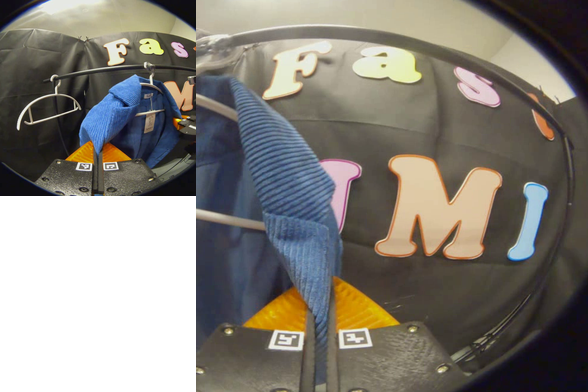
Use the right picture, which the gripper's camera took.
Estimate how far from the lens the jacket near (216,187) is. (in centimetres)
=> 9.0 cm or so.
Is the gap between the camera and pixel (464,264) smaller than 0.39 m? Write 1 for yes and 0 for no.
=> 0
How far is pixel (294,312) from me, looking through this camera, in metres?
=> It's 0.073 m away.
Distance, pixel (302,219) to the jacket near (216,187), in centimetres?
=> Roughly 7.4 cm in a straight line.
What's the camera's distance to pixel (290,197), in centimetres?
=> 9.2 cm or so.
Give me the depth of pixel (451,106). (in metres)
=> Its depth is about 0.556 m.
